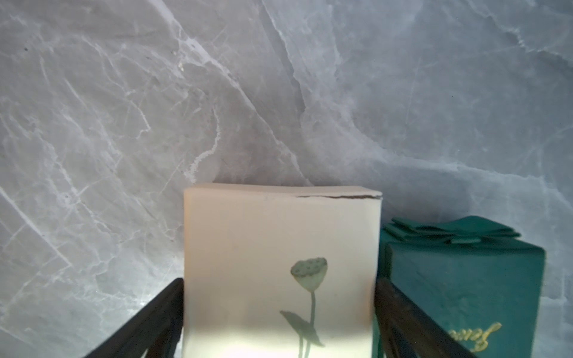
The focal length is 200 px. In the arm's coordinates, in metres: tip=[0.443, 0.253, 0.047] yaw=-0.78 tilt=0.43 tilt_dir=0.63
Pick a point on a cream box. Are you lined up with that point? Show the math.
Cream box: at (279, 232)
Spot straight below the gripper: (281, 289)
Offset right in the picture ≈ -0.002 m
Offset up in the picture ≈ 0.028 m
Picture right, in the arm's axes = (cos(yaw), sin(yaw)) = (cos(-0.78), sin(-0.78)) = (0.711, -0.703)
Picture up, in the arm's axes = (-sin(yaw), cos(yaw)) = (0.703, 0.711)
Move = offset right · picture right + offset up · picture up = -0.002 · (0.711, -0.703) + 0.028 · (0.703, 0.711) = (0.018, 0.021) m
New position = tip + move = (0.443, 0.253) + (0.018, 0.021) = (0.461, 0.274) m
Distance to move = √(0.018² + 0.021²) = 0.028 m
Lined up (within 0.02 m)? 0.028 ≥ 0.02, so no
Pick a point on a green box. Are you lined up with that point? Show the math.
Green box: at (465, 279)
Spot straight below the gripper: (281, 289)
Offset right in the picture ≈ 0.089 m
Offset up in the picture ≈ 0.004 m
Picture right, in the arm's axes = (cos(yaw), sin(yaw)) = (cos(-0.78), sin(-0.78)) = (0.711, -0.703)
Picture up, in the arm's axes = (-sin(yaw), cos(yaw)) = (0.703, 0.711)
Move = offset right · picture right + offset up · picture up = 0.089 · (0.711, -0.703) + 0.004 · (0.703, 0.711) = (0.066, -0.060) m
New position = tip + move = (0.443, 0.253) + (0.066, -0.060) = (0.509, 0.193) m
Distance to move = √(0.066² + (-0.060)²) = 0.089 m
Lined up (within 0.02 m)? 0.089 ≥ 0.02, so no
